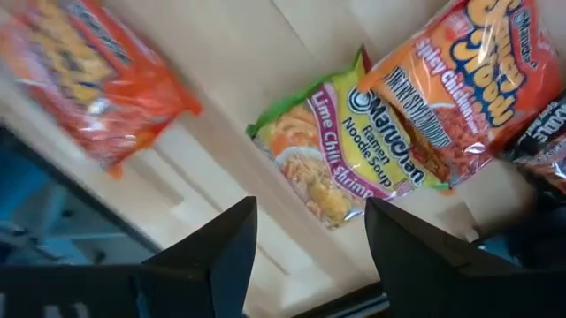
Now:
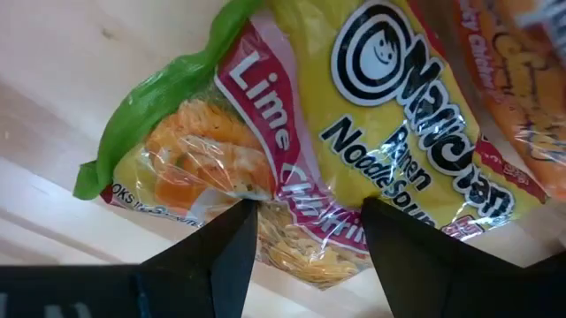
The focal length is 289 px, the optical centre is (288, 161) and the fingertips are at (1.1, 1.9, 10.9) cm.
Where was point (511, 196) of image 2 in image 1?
[425, 174]
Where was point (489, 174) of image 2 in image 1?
[415, 162]
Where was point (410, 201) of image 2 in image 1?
[380, 169]
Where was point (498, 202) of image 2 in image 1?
[418, 174]
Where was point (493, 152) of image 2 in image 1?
[420, 155]
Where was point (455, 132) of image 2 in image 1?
[399, 138]
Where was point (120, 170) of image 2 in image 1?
[261, 130]
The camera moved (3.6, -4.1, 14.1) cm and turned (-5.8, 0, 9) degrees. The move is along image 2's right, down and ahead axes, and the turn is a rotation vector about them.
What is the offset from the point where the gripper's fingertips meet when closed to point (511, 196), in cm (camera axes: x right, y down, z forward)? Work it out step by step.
Match in image 1: (425, 174)
Lens distortion: small
With the camera's turn undone = (425, 174) rotated by (5.8, 0, -9) degrees = (424, 123)
Shift in x = 424 − 511 = -87 px
Pixels from centre = 424 − 288 = 136 px
Depth = (focal length × move right − pixels from centre × move ahead) ÷ shift = (289 × 3.6 − 136 × 14.1) ÷ (-87) = (1040.4 − 1917.6) ÷ (-87) = -877.2 ÷ (-87) = 10.1 cm
Right of the camera = (x − centre x) × depth ÷ focal length = (511 − 288) × 10.1 ÷ 289 = 7.8 cm
Down from the camera = (y − centre y) × depth ÷ focal length = (196 − 161) × 10.1 ÷ 289 = 1.2 cm
From the fingertips = (right, down, depth) − fingertips = (7.8, 1.2, 10.1) − (1.1, 1.9, 10.9) = (6.7, -0.7, -0.8) cm
Would closing now pinch that exact spot? no
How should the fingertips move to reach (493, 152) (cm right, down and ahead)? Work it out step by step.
Match in image 1: (420, 155)
Lens distortion: small
With the camera's turn undone = (420, 155) rotated by (5.8, 0, -9) degrees = (417, 105)
Shift in x = 417 − 493 = -76 px
Pixels from centre = 417 − 288 = 129 px
Depth = (focal length × move right − pixels from centre × move ahead) ÷ shift = (289 × 3.6 − 129 × 14.1) ÷ (-76) = (1040.4 − 1818.9) ÷ (-76) = -778.5 ÷ (-76) = 10.2 cm
Right of the camera = (x − centre x) × depth ÷ focal length = (493 − 288) × 10.2 ÷ 289 = 7.2 cm
Down from the camera = (y − centre y) × depth ÷ focal length = (152 − 161) × 10.2 ÷ 289 = -0.3 cm
From the fingertips = (right, down, depth) − fingertips = (7.2, -0.3, 10.2) − (1.1, 1.9, 10.9) = (6.1, -2.2, -0.7) cm
Would closing now pinch that exact spot? no
